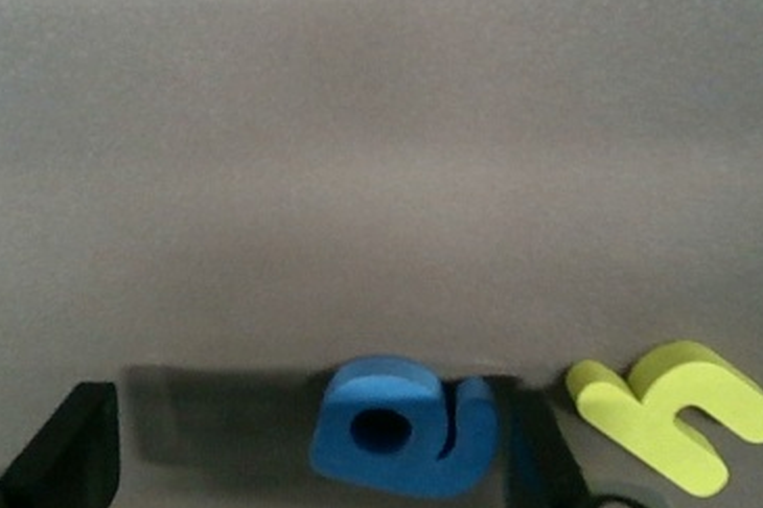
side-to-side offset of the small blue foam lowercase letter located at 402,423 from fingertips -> 1.8 cm right
